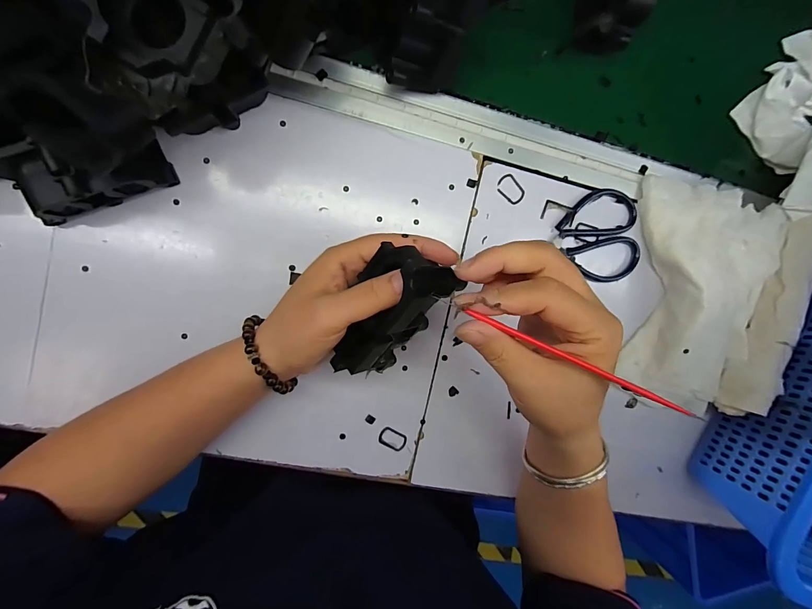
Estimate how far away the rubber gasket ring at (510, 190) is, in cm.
32.2
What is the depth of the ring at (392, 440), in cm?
32.8
